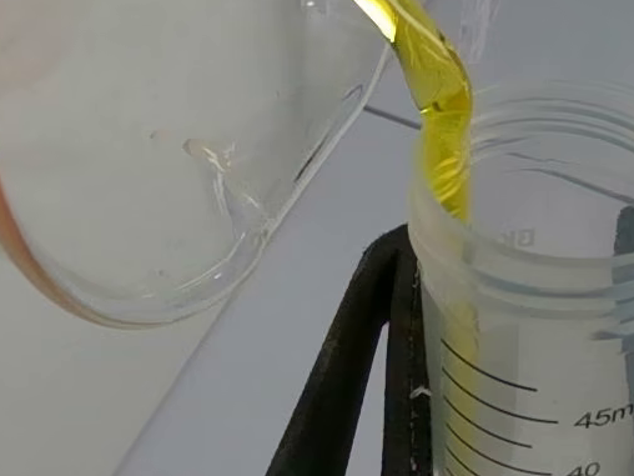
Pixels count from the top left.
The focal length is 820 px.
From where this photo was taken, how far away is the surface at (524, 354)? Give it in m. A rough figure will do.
Depth: 0.13 m.

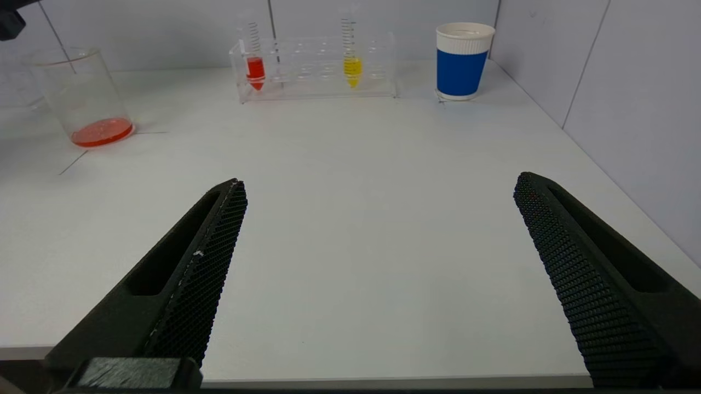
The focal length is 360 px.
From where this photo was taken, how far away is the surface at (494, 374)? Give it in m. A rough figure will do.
Depth: 0.21 m.

